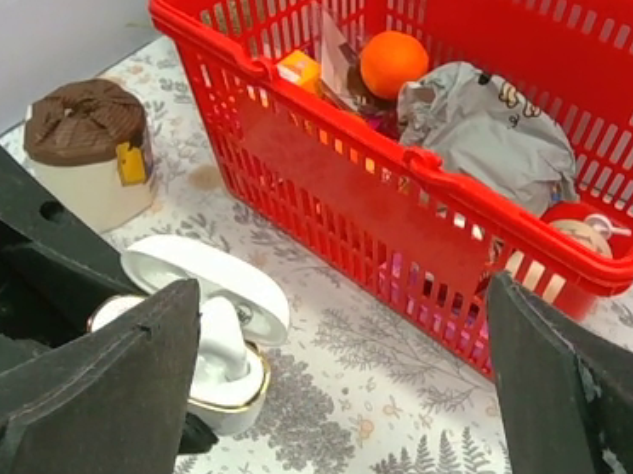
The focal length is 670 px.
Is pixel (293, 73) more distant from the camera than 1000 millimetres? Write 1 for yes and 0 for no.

0

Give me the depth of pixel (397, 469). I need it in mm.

Somewhere near 547 millimetres.

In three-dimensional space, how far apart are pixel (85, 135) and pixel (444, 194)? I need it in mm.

Best guess: 366 millimetres.

